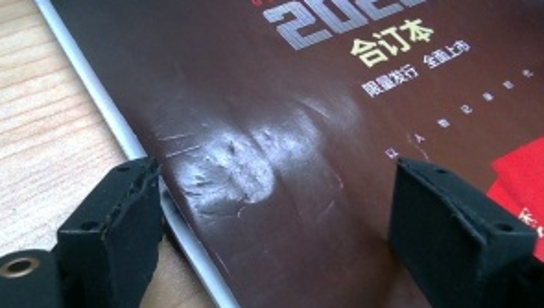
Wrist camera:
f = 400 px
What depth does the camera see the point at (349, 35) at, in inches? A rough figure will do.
6 in
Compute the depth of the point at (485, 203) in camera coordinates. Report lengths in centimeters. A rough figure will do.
8 cm
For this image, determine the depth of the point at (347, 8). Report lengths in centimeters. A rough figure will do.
17 cm
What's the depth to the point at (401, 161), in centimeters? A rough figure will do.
9 cm
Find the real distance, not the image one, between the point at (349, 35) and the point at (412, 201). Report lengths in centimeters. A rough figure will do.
9 cm
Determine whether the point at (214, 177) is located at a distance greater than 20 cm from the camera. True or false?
false
